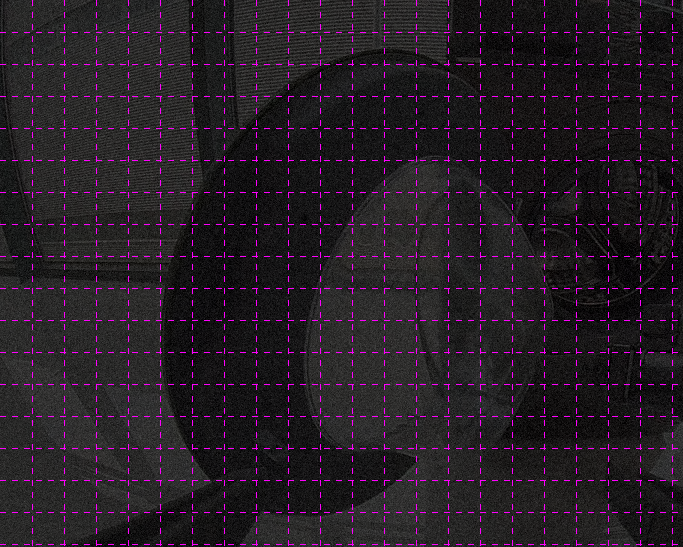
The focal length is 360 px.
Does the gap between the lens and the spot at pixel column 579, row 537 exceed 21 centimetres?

yes

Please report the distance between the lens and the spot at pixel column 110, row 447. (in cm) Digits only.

77.7

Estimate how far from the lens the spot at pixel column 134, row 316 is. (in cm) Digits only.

135.0

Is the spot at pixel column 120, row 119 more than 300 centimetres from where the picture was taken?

no

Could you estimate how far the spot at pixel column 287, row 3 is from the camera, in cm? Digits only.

109.3

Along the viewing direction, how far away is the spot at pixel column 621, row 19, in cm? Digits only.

32.5

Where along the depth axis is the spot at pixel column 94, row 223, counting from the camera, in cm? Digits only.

166.6

